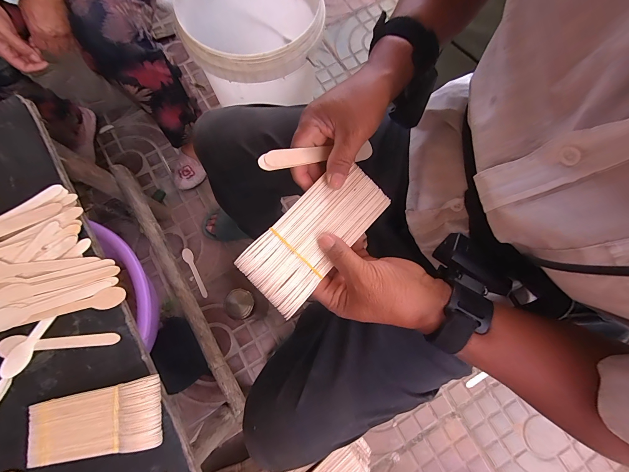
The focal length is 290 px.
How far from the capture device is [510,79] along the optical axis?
0.759ft

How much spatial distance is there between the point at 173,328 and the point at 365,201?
30.19 inches

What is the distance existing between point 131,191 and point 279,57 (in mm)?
450

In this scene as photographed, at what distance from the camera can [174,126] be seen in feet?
2.418

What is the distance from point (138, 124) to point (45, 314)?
31.84 inches

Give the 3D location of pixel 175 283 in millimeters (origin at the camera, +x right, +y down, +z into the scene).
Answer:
(-304, 105, 635)

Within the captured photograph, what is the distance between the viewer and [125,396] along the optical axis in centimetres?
36.0

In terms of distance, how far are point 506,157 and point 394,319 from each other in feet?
0.535

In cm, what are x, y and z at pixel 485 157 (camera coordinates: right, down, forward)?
(14.4, -6.6, 24.5)

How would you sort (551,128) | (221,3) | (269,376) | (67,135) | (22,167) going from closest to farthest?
(551,128)
(269,376)
(22,167)
(221,3)
(67,135)

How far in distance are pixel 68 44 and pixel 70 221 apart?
1.577ft

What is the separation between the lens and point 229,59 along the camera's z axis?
0.581 m

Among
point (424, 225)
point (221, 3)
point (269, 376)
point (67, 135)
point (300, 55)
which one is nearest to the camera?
point (424, 225)

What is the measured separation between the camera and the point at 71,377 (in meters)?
0.392

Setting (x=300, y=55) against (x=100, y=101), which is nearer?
(x=300, y=55)

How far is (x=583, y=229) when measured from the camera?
181 mm

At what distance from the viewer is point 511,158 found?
235 mm

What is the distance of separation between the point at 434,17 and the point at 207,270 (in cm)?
79.2

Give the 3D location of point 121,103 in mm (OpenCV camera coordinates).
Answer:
(-663, -455, 1003)

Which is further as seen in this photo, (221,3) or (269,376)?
(221,3)

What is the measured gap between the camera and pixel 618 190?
0.557ft

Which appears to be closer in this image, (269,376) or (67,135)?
(269,376)

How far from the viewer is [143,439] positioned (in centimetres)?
34.7
